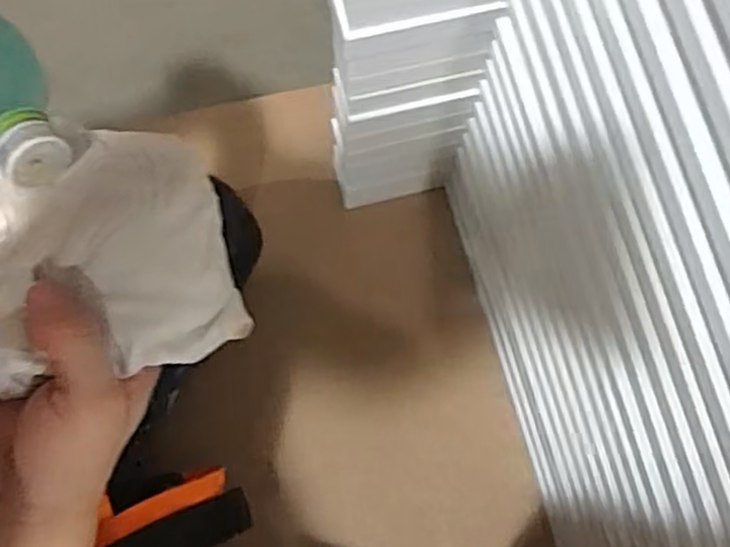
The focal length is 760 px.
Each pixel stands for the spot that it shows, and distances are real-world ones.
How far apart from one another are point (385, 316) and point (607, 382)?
0.273m

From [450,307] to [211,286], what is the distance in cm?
39.1

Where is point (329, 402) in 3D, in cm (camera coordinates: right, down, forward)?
(-3.1, 11.2, 66.2)

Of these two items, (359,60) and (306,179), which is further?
(306,179)

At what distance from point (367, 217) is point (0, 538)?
0.452 m

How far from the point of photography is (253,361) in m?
0.662

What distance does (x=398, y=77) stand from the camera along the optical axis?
0.512 meters

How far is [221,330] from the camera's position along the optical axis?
1.104 ft

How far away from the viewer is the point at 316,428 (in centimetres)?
65.4

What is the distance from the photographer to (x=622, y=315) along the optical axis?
0.406m

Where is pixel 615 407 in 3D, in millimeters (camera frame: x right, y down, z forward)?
(146, 78, 446)

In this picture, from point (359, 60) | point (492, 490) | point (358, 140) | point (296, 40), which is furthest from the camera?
point (296, 40)

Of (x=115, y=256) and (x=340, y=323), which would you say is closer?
(x=115, y=256)

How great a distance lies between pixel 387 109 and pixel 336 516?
0.334m

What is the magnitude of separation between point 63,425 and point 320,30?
665 millimetres

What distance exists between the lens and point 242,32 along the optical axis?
2.913 ft

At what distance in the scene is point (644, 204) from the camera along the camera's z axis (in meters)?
0.360

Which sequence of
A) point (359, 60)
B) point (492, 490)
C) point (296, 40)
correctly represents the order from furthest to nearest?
1. point (296, 40)
2. point (492, 490)
3. point (359, 60)

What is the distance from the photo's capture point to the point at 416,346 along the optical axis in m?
0.685

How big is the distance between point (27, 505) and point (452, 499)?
399mm

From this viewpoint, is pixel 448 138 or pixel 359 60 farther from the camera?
pixel 448 138

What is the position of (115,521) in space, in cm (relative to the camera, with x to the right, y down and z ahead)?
(-15.6, 15.5, 47.6)

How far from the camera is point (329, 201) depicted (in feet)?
2.348
